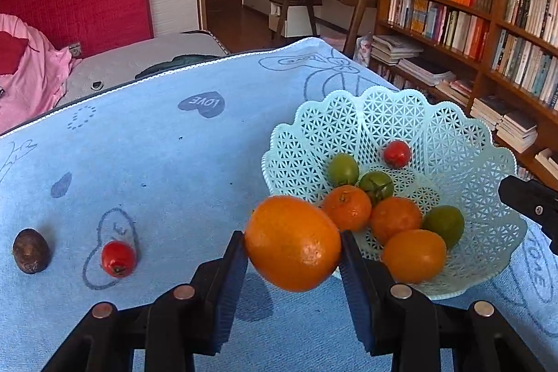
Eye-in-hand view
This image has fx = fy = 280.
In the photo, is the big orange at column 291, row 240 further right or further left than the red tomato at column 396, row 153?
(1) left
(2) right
1
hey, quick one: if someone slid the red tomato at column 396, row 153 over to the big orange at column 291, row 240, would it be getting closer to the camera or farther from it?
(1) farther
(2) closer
2
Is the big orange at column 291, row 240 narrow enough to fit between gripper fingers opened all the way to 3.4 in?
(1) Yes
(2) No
1
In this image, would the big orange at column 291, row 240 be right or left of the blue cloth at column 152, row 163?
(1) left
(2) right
2
